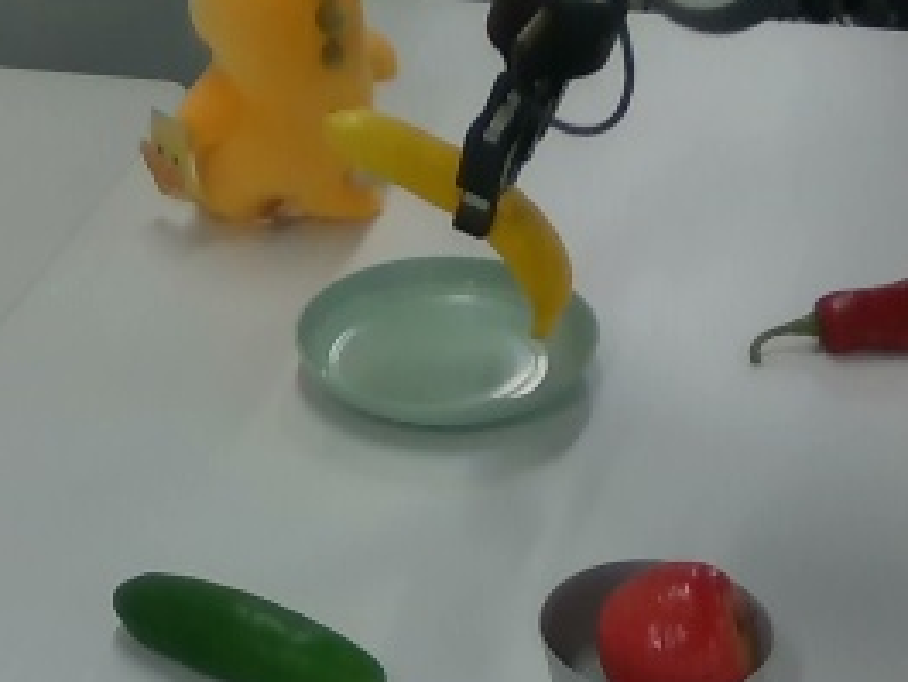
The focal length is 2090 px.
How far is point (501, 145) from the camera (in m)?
1.202
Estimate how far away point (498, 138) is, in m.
1.201
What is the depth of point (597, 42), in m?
1.184
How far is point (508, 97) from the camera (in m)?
1.211
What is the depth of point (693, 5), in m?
1.023
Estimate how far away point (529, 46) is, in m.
1.187
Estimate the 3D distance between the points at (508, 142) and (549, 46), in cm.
5.7
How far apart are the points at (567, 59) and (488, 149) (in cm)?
6.6
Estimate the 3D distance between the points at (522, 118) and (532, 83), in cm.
2.3
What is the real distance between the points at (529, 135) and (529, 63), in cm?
5.6
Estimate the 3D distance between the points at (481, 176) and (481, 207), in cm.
3.4
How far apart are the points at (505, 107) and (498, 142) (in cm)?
2.2
